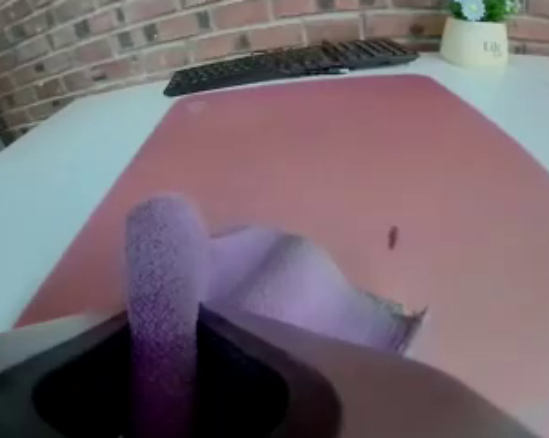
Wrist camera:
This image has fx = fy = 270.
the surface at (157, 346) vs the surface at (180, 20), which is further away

The surface at (180, 20), by depth.

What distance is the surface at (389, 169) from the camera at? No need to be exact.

It's about 23 cm away.

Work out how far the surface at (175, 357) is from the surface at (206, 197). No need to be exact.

~15 cm

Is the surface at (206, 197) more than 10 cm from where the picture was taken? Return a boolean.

True

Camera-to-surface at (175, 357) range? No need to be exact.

Around 9 cm.

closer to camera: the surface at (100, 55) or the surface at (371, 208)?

That's the surface at (371, 208).

